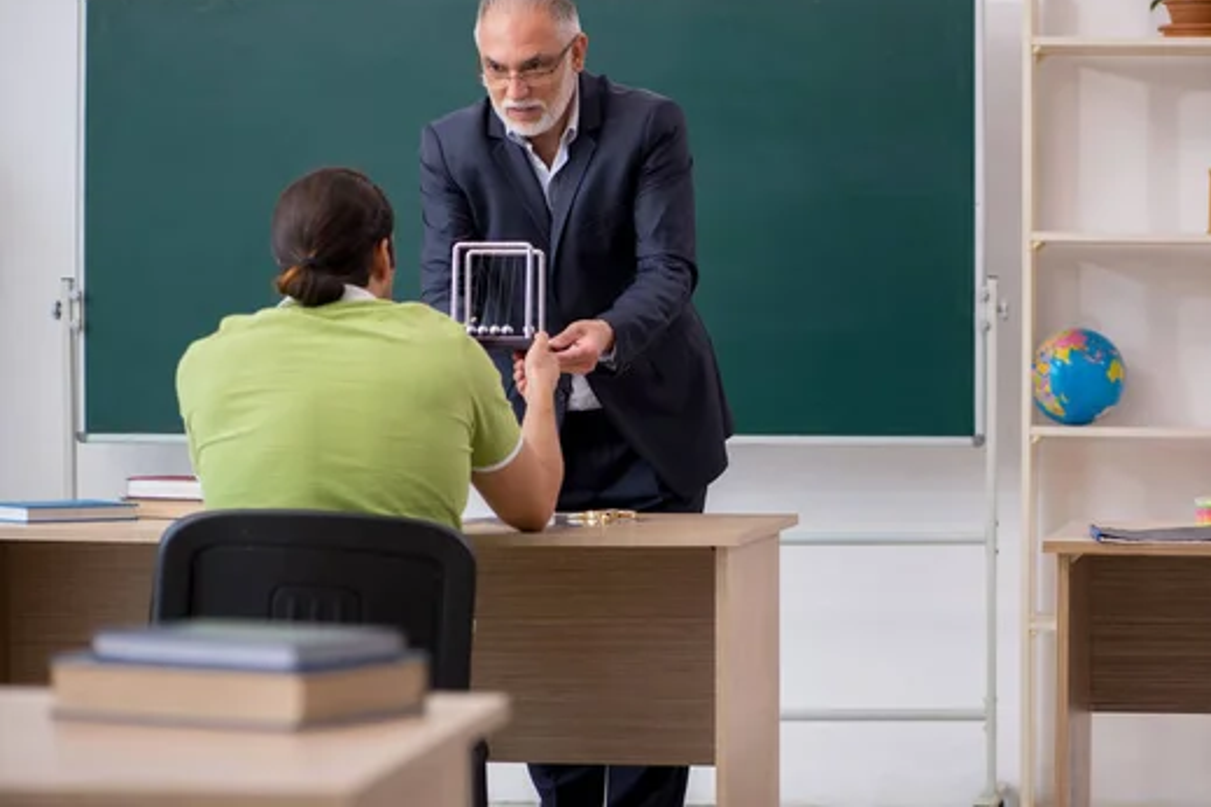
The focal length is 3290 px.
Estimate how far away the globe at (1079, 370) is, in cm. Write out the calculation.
Endpoints: (1078, 327), (1078, 425)
True span ≈ 22.5 cm
Span in pixels = 425 - 327 = 98 px
Distance = focal length · true span / span in pixels = 3290 · 22.5 / 98 = 755.4 cm
